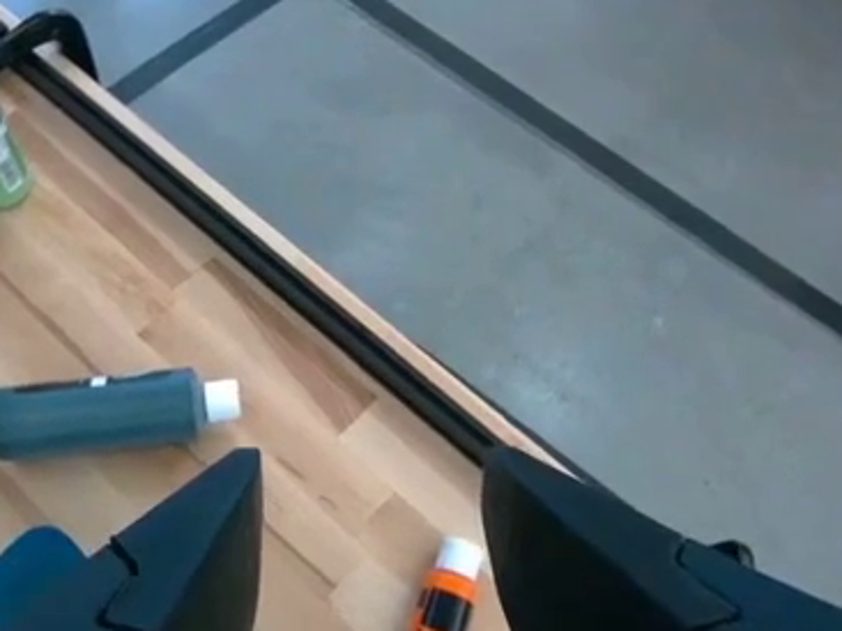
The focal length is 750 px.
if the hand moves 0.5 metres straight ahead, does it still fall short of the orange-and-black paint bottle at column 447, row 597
no

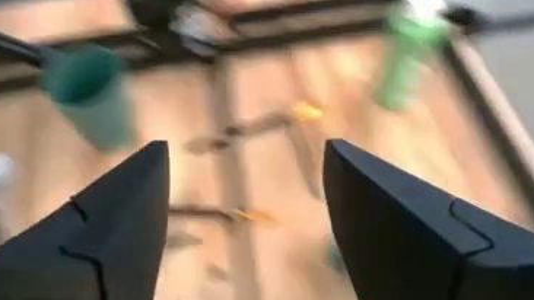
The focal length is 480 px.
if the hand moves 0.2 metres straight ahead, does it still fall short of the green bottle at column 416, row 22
yes

